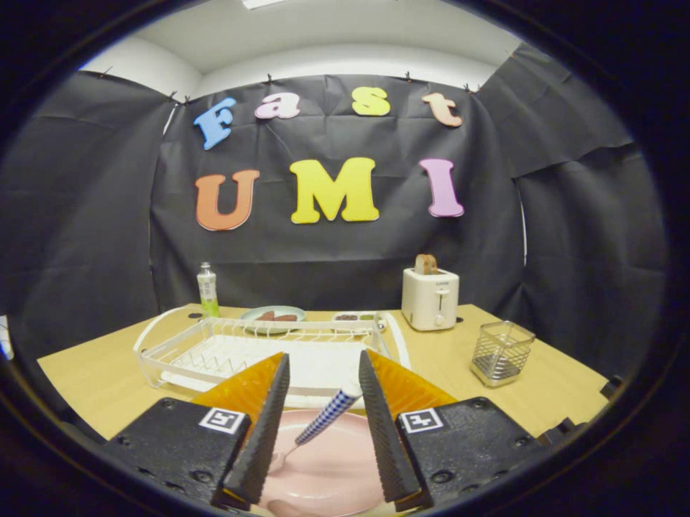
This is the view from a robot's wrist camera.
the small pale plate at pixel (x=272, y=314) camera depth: 0.673 m
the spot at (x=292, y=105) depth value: 0.845 m
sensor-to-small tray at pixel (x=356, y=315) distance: 0.706 m
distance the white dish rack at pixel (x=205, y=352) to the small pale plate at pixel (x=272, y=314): 0.305 m
